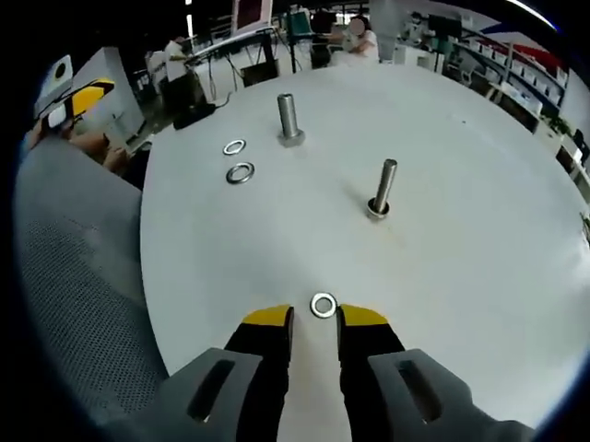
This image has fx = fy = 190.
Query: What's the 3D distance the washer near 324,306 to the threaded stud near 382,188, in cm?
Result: Best guess: 9.6 cm.
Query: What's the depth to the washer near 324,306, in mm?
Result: 128 mm or so.
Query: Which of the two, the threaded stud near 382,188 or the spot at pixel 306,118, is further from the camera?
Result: The spot at pixel 306,118 is the farther one.
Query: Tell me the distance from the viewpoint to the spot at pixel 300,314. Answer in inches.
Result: The depth is 4.9 in.
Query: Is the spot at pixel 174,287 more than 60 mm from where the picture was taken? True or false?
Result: True
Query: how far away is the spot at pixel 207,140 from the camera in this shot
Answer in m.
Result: The spot at pixel 207,140 sits about 0.283 m away.
